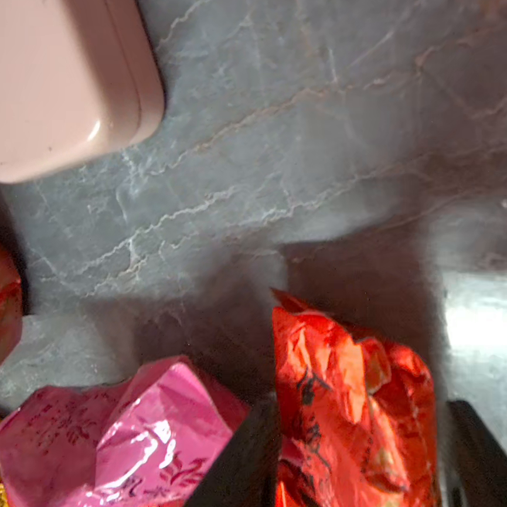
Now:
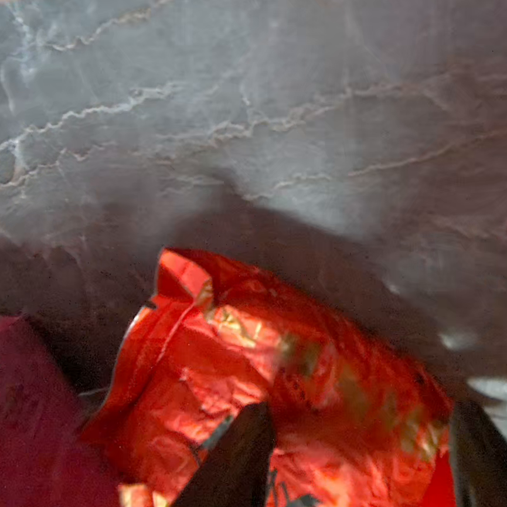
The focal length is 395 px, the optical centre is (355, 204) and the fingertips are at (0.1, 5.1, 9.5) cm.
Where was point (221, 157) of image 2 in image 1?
[273, 234]
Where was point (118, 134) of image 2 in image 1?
[199, 226]
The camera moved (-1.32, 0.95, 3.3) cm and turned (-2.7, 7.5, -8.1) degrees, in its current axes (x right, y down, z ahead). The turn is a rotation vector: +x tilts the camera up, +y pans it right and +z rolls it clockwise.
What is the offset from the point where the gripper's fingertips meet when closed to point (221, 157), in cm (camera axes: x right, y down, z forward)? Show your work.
Match in image 1: (273, 234)
Lens distortion: small, but non-square pixels can throw off triangulation
Estimated depth ≈ 10.7 cm
Right of the camera = (x − centre x) × depth / focal length = (221 − 355) × 10.7 / 395 = -3.6 cm
Down from the camera = (y − centre y) × depth / focal length = (157 − 204) × 10.7 / 395 = -1.3 cm
Offset = (right, down, depth) − fingertips = (-3.6, -1.3, 10.7) − (0.1, 5.1, 9.5) = (-3.7, -6.4, 1.2) cm
Between the fingers? no
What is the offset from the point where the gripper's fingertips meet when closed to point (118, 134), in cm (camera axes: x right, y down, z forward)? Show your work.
Match in image 1: (199, 226)
Lens distortion: small, but non-square pixels can throw off triangulation
Estimated depth ≈ 11.2 cm
Right of the camera = (x − centre x) × depth / focal length = (118 − 355) × 11.2 / 395 = -6.7 cm
Down from the camera = (y − centre y) × depth / focal length = (134 − 204) × 11.2 / 395 = -2.0 cm
Offset = (right, down, depth) − fingertips = (-6.7, -2.0, 11.2) − (0.1, 5.1, 9.5) = (-6.8, -7.1, 1.7) cm
Between the fingers? no
